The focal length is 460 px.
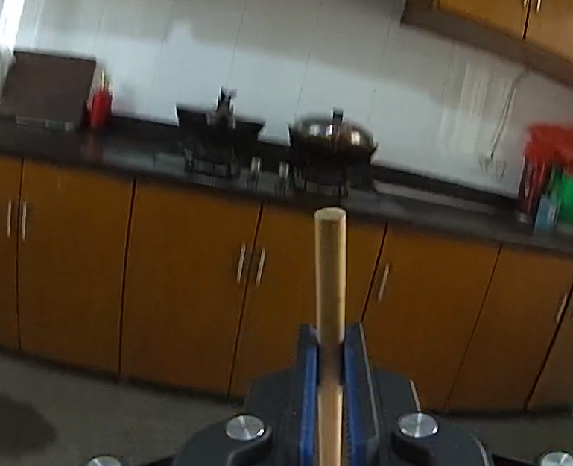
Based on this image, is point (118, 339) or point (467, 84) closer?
point (118, 339)

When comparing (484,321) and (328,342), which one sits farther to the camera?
(484,321)

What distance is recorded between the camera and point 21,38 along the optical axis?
163.9cm

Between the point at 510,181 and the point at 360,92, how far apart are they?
820mm

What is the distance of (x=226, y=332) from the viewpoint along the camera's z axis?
140.6 cm

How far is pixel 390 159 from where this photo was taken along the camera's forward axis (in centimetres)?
188.5

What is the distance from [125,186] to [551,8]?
165.1cm

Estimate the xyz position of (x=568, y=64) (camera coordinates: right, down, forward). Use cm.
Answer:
(113.5, -69.0, 151.3)

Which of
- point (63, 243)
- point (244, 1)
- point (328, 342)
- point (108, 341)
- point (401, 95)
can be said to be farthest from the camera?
point (401, 95)

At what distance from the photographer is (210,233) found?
132.1cm

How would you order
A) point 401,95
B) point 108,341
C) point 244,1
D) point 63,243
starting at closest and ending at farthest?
point 63,243 → point 108,341 → point 244,1 → point 401,95

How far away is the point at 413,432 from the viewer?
0.07 m

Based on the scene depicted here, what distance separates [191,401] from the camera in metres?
1.47

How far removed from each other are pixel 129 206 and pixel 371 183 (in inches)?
37.92

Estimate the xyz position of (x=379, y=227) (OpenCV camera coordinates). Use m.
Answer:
(0.278, -0.018, 1.354)

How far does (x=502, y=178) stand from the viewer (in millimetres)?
1934

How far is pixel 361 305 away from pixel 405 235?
0.26 meters

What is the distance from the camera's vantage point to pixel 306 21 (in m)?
1.72

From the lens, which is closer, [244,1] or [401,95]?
[244,1]

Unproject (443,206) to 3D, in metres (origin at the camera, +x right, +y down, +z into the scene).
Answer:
(0.607, -0.104, 1.699)

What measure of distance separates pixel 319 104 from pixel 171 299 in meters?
0.98

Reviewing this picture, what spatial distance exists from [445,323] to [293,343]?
0.51m

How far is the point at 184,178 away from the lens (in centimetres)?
127.8
